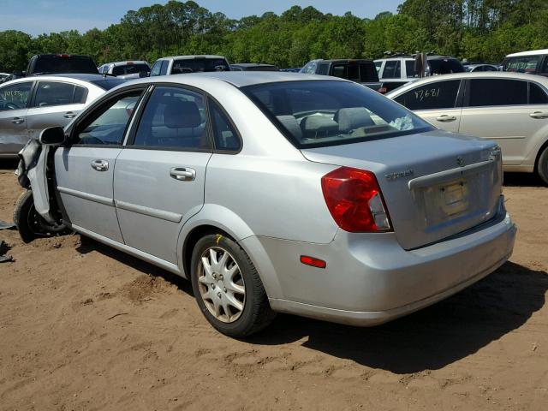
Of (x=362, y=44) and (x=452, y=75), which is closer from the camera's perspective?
(x=452, y=75)

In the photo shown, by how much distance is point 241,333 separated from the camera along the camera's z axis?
3654 mm

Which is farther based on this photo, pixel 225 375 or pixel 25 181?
pixel 25 181

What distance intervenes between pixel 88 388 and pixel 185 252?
1.03m

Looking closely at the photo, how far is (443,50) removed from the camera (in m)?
57.7

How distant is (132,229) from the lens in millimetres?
4402

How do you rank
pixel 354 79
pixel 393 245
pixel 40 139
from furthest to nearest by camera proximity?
pixel 354 79 → pixel 40 139 → pixel 393 245

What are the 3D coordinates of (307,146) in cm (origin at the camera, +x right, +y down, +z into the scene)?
(19, -33, 339)

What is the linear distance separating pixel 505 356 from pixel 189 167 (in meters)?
2.16

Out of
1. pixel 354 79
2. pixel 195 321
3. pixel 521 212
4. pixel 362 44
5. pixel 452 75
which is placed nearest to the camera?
pixel 195 321

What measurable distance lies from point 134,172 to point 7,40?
73725 millimetres

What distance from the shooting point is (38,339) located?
3951 millimetres

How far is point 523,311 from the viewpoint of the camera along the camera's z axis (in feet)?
13.1

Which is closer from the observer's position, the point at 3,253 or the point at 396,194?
the point at 396,194

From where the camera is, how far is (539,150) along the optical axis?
7.66 metres

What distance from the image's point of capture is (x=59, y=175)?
521 centimetres

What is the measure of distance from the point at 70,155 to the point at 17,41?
2943 inches

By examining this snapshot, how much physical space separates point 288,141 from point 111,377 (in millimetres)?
1656

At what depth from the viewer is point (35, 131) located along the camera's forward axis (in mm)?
9859

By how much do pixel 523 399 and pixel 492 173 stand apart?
135 centimetres

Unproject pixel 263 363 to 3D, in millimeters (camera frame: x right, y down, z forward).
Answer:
(-61, 906, 3486)

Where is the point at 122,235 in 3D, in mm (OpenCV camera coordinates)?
(-1145, 229, 4582)

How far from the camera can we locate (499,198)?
384cm
